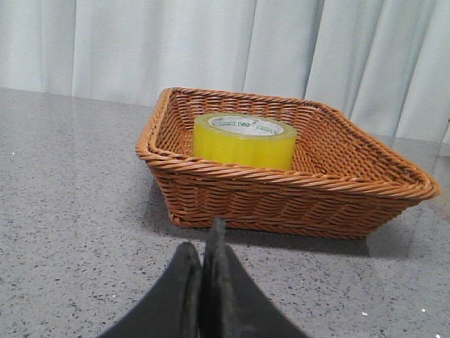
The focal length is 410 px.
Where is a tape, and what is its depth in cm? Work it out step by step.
Pixel: (249, 140)
Edge pixels: (193, 132), (293, 146)
Apparent size = sqrt((293 - 193)^2 + (146 - 132)^2) = 101 px
Physical size ≈ 10.2 cm
Distance = focal length * physical size / apparent size = 410 * 10.2 / 101 = 41.4 cm
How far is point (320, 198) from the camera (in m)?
0.305
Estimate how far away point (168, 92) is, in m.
0.560
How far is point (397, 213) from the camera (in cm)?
32.3
